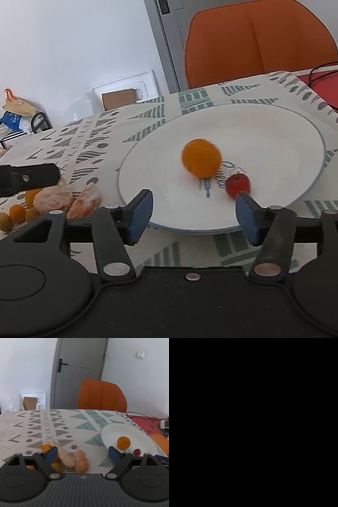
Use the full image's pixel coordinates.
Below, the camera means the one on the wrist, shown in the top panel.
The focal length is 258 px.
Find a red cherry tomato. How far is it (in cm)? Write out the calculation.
Position in the image: (238, 185)
Edges: (226, 190), (249, 180)
Apparent size = √((249 − 226)² + (190 − 180)²) = 25 px
Real size ≈ 2.3 cm
Distance from the camera = focal length × real size ÷ apparent size = 258 × 2.3 ÷ 25 = 23.7 cm
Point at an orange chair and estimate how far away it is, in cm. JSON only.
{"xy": [261, 41], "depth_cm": 74.5}
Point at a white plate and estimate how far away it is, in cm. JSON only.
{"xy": [272, 120], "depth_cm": 29.1}
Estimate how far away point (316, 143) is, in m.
0.223
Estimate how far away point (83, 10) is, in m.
1.474
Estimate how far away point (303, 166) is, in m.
0.213
